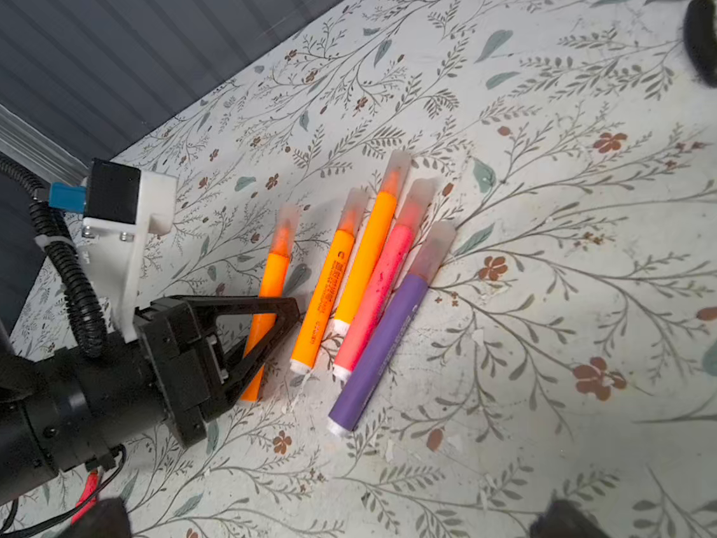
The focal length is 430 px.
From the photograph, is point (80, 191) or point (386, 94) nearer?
point (80, 191)

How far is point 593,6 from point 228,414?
363 millimetres

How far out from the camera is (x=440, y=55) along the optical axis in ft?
1.195

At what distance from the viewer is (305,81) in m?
0.471

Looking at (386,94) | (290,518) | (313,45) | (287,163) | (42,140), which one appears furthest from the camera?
(42,140)

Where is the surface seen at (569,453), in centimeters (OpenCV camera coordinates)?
(9.0, 7.4, 18.8)

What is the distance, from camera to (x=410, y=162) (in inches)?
12.69

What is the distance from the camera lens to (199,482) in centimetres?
28.7

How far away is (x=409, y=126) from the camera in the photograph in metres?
0.344

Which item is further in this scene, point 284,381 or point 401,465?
point 284,381

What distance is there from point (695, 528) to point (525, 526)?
0.058 metres

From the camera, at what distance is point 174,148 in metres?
0.588

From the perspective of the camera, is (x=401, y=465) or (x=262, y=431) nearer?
(x=401, y=465)

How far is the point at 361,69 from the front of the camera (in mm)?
420

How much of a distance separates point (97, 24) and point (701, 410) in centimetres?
74.8

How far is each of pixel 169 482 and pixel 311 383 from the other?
0.133 meters

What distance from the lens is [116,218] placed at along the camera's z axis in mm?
219

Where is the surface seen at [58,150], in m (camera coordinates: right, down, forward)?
(-0.560, -0.205, 0.767)

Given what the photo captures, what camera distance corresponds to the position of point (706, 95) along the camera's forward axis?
0.755ft

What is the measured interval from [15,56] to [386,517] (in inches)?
31.28

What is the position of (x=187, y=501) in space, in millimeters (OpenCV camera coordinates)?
(-118, 150, 284)

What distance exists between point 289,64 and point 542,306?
0.417 metres

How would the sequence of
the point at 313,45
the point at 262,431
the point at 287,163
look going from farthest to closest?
the point at 313,45
the point at 287,163
the point at 262,431
